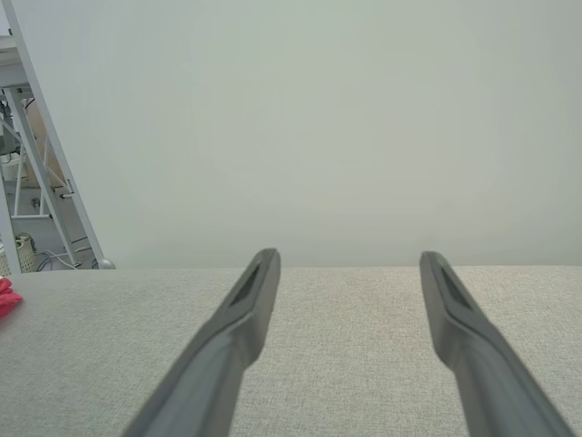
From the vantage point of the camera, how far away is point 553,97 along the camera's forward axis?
495 millimetres

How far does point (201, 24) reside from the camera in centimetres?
63.9

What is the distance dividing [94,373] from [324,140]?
1.582 ft

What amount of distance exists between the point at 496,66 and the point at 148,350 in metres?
0.606

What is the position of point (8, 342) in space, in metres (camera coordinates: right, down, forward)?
(-0.322, 0.143, 0.431)

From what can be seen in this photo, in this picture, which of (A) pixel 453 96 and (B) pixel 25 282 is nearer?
(A) pixel 453 96

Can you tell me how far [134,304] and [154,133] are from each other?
0.413m

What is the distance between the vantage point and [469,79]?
1.730ft

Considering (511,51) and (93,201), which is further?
(93,201)

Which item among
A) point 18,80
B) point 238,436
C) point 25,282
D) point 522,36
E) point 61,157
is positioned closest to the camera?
point 238,436

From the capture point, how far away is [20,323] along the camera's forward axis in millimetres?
471

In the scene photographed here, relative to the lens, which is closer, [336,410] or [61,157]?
[336,410]

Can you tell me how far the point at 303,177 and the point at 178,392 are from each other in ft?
2.078

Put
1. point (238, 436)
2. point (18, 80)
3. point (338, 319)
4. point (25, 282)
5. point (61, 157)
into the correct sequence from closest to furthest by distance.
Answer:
point (238, 436), point (338, 319), point (25, 282), point (61, 157), point (18, 80)

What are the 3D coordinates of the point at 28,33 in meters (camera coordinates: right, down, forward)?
(-0.526, -0.373, 0.764)

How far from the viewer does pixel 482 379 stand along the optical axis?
6.2cm

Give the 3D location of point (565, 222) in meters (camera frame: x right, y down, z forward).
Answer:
(0.479, 0.006, 0.556)

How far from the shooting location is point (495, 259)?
62.2 cm

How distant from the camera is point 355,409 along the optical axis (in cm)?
27.1

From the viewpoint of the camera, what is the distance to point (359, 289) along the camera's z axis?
17.25 inches

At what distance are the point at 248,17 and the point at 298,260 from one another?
465 mm

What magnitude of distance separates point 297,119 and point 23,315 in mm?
497

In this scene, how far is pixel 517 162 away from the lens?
1.796 ft
